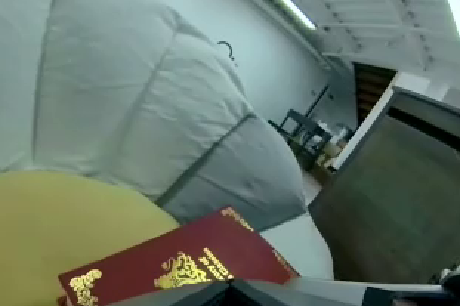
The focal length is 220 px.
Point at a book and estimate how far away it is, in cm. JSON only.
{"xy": [187, 268], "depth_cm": 22.7}
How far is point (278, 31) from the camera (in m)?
4.650
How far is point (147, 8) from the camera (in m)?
0.343
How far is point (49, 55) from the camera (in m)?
0.254
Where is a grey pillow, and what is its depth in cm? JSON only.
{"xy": [231, 179], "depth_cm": 41.6}
